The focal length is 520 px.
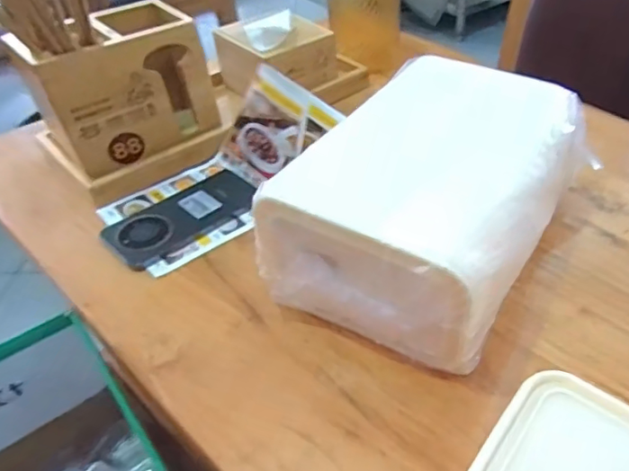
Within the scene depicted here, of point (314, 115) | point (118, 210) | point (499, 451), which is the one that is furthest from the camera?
point (118, 210)

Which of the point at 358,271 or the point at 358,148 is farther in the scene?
the point at 358,148

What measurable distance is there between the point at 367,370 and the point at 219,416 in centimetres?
12.3

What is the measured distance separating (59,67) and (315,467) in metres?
0.452

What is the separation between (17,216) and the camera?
24.91 inches

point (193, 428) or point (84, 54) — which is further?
point (84, 54)

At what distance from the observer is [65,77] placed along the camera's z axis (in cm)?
57.8

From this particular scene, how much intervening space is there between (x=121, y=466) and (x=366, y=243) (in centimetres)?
49.0

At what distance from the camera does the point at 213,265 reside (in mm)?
564

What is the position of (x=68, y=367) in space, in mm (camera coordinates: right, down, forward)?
(-252, 141, 623)

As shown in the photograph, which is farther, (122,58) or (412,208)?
(122,58)

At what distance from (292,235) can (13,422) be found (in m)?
0.396

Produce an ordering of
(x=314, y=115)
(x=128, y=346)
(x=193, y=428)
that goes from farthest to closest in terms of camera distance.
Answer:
(x=314, y=115), (x=128, y=346), (x=193, y=428)

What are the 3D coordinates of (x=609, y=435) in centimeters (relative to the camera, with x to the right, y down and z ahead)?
(22.6, 15.5, 36.1)

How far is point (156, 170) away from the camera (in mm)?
666

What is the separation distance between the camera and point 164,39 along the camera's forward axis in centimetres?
61.1

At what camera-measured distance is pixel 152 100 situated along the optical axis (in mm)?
637

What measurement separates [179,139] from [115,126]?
0.249 feet

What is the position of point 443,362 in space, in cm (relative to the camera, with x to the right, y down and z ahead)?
(10.9, 10.7, 42.1)

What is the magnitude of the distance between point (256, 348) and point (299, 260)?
0.093 meters

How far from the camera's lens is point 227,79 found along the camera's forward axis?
814 millimetres

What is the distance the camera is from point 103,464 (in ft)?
2.256

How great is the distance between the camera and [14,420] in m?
0.620
